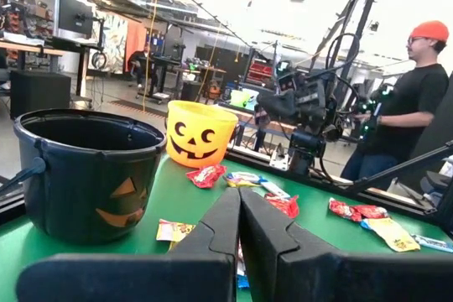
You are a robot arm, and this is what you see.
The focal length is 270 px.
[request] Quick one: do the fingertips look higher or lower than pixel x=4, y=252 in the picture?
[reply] higher
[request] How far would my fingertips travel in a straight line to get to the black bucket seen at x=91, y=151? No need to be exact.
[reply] ~21 cm
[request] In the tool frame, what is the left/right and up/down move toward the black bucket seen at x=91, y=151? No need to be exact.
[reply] left by 13 cm, down by 3 cm
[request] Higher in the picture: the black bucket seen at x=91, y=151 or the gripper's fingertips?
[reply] the black bucket seen at x=91, y=151
